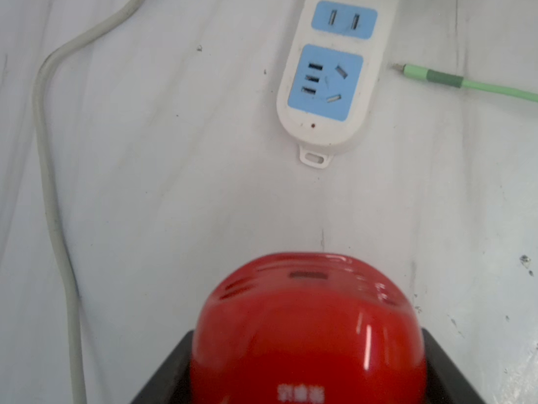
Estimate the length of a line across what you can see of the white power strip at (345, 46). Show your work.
Actual size ≈ 4.9 cm
Endpoints: (295, 32), (383, 58)
Size in pixels = √((383 - 295)² + (58 - 32)²) = 92 px
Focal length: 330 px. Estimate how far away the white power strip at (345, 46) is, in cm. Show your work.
Depth = focal length × actual size / size in pixels = 330 × 4.9 / 92 = 17.6 cm
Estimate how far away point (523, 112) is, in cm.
17.6
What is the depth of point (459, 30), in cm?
18.8
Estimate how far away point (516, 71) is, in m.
0.179
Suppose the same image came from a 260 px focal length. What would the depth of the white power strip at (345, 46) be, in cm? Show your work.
Depth = focal length × actual size / size in pixels = 260 × 4.9 / 92 = 13.8 cm
